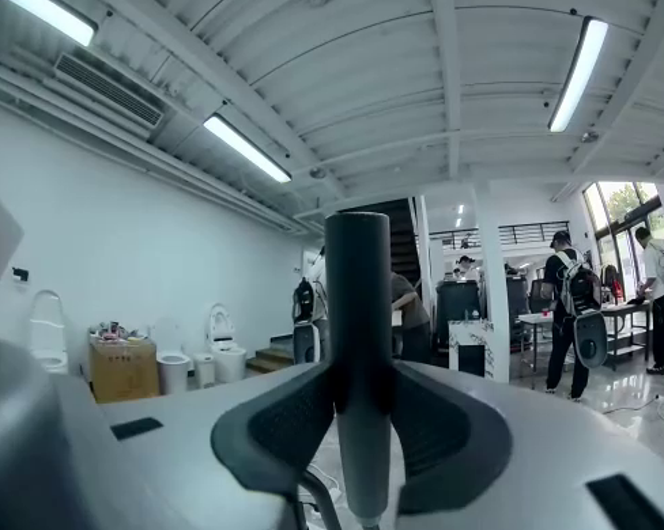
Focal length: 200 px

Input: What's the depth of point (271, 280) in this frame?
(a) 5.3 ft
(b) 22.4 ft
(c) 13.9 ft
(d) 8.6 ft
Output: (c)
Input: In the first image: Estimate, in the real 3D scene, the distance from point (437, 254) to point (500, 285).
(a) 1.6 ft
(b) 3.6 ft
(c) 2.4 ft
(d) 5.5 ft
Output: (d)
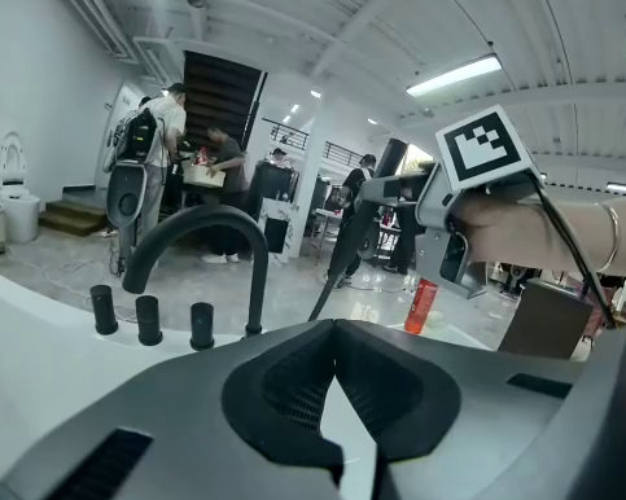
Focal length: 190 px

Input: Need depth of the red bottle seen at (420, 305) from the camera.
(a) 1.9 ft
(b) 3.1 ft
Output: (a)
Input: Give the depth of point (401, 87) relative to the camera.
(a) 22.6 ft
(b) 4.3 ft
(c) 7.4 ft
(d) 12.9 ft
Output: (c)
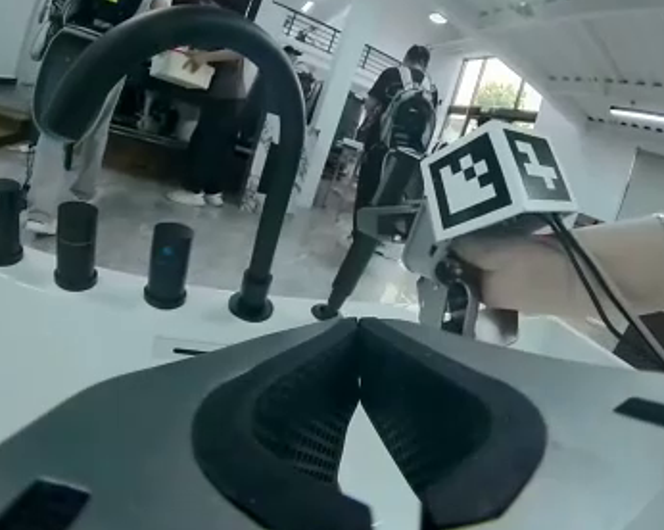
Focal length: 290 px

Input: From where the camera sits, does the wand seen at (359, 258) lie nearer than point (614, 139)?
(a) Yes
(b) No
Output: (a)
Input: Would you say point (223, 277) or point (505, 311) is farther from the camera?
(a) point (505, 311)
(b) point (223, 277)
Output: (b)
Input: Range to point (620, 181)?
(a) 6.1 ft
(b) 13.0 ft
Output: (b)
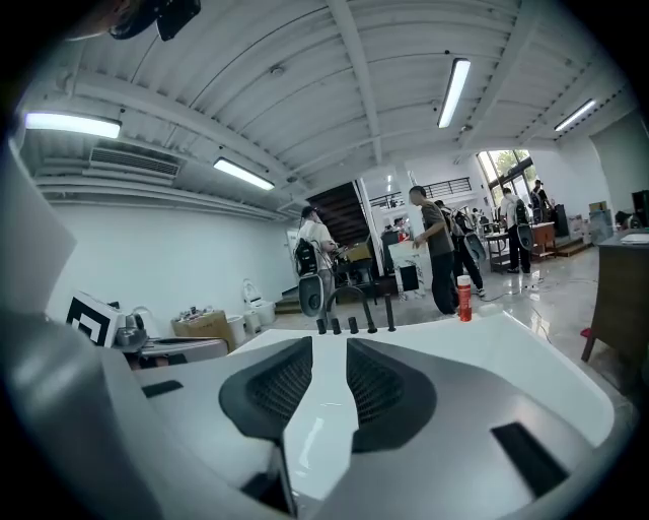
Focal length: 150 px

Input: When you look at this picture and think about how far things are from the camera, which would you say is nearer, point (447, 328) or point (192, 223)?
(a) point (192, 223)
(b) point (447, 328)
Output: (b)
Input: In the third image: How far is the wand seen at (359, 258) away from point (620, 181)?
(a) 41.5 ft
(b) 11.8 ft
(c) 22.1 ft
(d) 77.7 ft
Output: (c)
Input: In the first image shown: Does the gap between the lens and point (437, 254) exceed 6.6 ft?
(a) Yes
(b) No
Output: (a)
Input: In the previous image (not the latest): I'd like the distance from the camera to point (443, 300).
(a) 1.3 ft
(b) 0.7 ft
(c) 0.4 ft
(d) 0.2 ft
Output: (b)
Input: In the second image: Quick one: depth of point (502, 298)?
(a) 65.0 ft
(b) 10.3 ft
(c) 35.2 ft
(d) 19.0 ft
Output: (b)
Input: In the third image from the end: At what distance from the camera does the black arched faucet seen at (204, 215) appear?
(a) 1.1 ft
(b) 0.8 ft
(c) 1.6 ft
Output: (b)
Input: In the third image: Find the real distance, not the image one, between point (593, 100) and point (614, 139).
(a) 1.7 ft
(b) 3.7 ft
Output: (b)
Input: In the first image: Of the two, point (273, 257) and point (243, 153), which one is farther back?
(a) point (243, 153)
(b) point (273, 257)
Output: (b)
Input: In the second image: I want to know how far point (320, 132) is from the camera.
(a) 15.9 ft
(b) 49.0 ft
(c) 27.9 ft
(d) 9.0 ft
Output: (d)
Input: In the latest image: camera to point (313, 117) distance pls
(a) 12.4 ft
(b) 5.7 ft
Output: (b)
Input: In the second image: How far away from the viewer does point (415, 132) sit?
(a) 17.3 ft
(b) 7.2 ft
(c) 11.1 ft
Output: (c)
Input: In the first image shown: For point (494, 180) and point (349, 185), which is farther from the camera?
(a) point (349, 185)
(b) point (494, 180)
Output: (a)
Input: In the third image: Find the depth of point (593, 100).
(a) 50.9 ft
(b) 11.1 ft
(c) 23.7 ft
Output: (b)
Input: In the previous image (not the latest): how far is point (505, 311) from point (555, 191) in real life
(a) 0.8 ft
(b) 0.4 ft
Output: (b)
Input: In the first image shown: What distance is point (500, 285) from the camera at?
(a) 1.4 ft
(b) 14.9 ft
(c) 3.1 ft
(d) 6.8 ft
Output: (d)
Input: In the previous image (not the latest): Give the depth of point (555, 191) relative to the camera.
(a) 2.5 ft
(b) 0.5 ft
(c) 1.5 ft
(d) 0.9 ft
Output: (b)
